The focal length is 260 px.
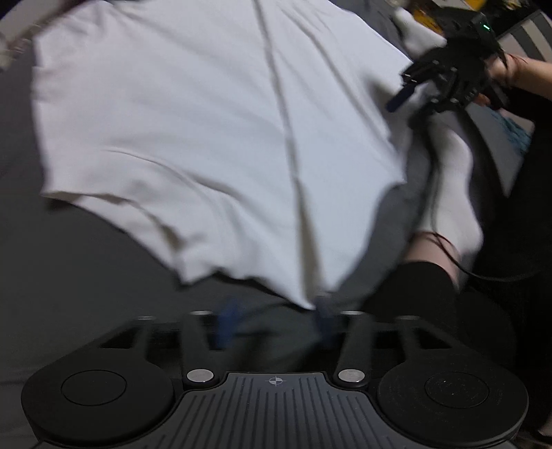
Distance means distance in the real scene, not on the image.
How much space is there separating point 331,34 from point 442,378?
1.504 feet

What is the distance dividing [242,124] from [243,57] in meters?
0.108

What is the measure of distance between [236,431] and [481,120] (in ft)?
2.737

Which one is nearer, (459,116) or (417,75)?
(417,75)

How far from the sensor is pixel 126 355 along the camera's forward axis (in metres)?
0.063

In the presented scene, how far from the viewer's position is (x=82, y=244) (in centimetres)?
17.1

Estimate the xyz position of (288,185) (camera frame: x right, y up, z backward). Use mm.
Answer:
(14, 50, -237)

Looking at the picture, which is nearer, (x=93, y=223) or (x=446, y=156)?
(x=93, y=223)

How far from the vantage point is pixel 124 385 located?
0.053 m

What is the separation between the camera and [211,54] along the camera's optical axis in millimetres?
240

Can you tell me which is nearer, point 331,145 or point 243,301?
point 243,301

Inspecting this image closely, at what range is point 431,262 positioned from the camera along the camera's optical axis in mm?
233

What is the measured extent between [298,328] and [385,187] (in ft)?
0.626

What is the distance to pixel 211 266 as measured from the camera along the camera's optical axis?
20.1cm

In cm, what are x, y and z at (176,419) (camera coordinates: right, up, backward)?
(-2.3, -4.2, -4.7)

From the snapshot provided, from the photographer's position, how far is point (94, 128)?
0.187 metres

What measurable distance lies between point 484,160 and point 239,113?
1.820 ft

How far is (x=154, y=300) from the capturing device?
0.184m

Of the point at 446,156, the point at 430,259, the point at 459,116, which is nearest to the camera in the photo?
the point at 430,259

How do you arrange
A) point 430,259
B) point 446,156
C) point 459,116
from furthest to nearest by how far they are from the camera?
1. point 459,116
2. point 446,156
3. point 430,259

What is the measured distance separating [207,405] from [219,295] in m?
0.153

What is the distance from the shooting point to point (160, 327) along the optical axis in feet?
0.275

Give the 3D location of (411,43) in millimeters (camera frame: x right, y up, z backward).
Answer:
(345, 494, -436)
